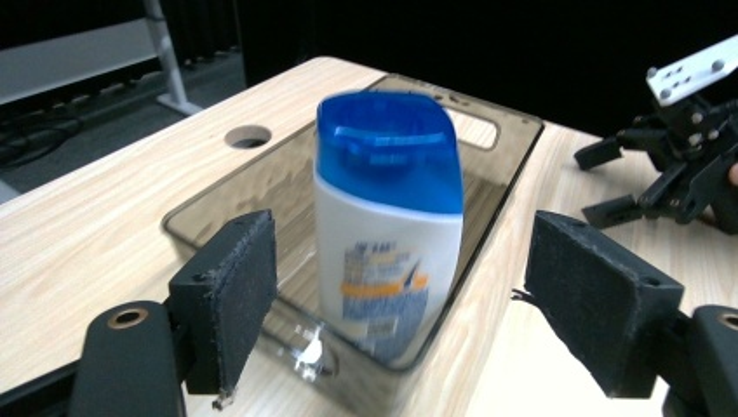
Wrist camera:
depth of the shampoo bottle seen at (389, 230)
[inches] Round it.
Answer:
5
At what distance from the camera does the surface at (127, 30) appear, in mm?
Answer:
1421
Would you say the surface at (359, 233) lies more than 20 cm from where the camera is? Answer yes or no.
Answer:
No
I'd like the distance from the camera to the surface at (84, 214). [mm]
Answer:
307
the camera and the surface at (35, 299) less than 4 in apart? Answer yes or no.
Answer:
No
